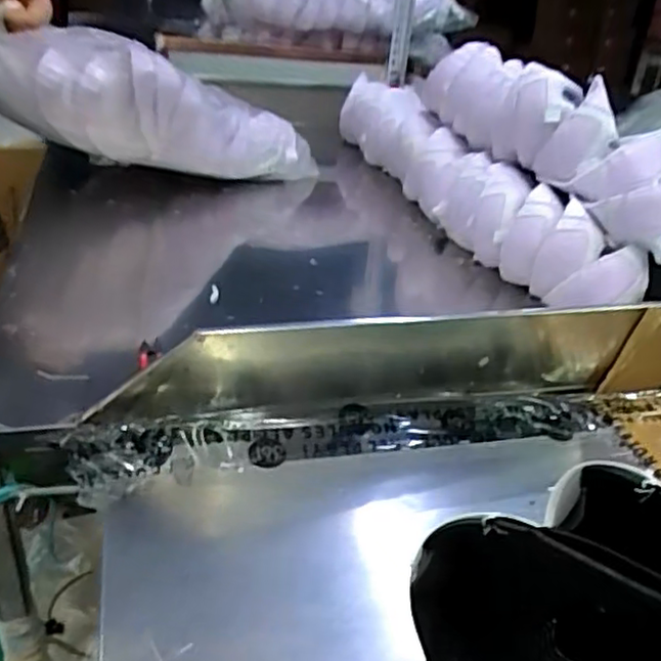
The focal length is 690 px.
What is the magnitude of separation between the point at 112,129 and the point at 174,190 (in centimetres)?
17.8

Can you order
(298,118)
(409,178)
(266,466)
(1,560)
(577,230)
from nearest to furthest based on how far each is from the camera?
(266,466) < (1,560) < (577,230) < (409,178) < (298,118)

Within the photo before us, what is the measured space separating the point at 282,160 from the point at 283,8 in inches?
28.40

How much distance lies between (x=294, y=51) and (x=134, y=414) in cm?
134.0

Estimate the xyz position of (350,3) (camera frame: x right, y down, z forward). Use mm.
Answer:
(48, -788, 1695)

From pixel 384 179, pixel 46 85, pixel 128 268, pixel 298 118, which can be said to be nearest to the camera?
pixel 46 85

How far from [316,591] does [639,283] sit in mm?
566

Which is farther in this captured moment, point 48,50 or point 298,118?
point 298,118

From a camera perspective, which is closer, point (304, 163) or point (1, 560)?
point (1, 560)

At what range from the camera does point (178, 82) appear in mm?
1046

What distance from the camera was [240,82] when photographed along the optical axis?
5.764 feet

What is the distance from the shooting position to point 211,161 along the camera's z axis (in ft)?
4.146

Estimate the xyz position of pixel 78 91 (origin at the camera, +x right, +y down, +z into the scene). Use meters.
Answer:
(-0.347, -0.329, 0.970)

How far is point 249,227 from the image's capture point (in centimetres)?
130.2

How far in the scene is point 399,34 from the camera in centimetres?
175.3

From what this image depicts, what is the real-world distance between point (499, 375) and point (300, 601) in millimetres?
341

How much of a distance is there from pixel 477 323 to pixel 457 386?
82mm

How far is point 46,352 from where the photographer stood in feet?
4.076

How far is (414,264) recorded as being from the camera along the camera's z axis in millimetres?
1232

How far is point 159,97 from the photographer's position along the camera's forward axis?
1066 millimetres

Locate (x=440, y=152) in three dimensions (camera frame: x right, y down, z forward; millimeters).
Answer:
(184, -296, 1162)

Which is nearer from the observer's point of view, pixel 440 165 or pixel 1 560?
pixel 1 560

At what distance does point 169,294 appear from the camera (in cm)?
114.2
